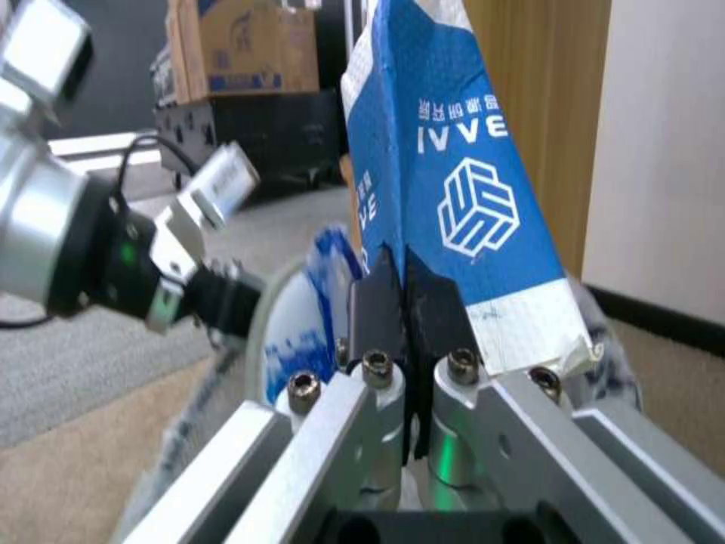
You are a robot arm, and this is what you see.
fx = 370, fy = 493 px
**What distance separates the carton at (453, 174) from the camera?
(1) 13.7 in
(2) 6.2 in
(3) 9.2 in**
(2)

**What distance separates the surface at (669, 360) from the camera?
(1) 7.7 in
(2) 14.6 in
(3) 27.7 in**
(3)

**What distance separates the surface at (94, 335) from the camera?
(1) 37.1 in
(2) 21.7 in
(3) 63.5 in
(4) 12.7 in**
(1)

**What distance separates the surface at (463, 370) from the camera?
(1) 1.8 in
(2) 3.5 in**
(2)

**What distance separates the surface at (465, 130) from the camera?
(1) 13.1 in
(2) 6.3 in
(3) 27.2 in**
(2)

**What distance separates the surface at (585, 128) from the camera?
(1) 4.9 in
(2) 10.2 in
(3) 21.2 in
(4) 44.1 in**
(3)

